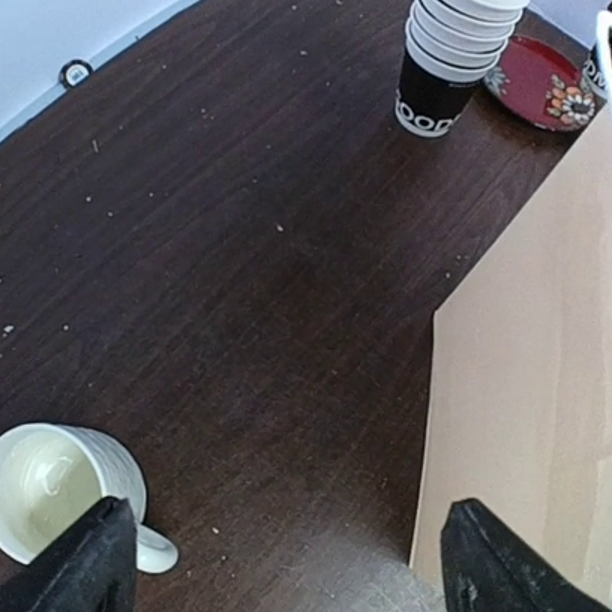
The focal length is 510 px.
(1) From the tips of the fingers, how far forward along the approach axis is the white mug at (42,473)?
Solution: around 164 mm
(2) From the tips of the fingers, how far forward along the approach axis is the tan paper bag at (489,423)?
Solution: around 130 mm
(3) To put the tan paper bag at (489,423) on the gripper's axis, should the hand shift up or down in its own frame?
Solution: down
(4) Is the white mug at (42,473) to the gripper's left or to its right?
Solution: left
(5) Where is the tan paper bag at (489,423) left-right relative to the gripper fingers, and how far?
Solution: right by 108 mm
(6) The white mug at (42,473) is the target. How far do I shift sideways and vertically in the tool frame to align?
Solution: left by 179 mm and down by 181 mm
